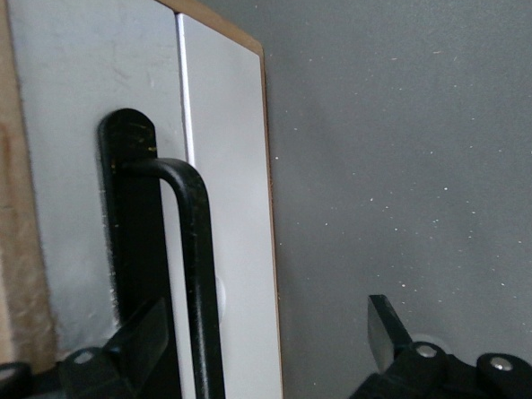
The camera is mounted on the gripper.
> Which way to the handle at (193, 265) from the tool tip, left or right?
From what I can see, left.
